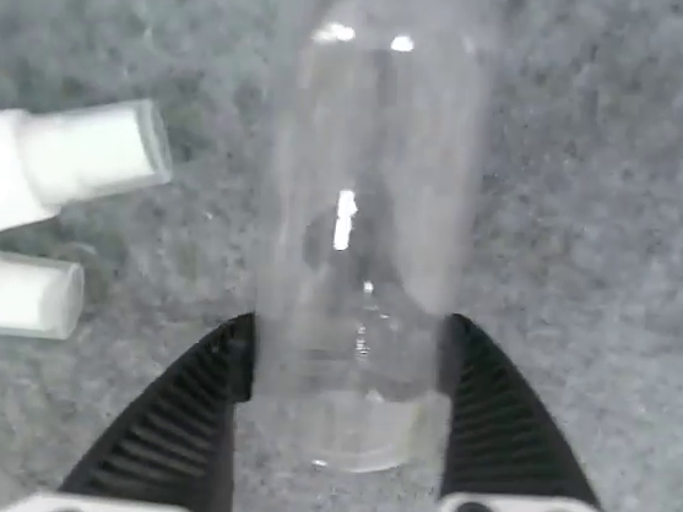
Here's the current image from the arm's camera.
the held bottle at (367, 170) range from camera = 12 cm
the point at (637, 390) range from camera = 16 cm
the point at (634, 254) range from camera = 14 cm
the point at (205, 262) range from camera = 13 cm
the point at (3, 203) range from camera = 11 cm
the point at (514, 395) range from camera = 10 cm
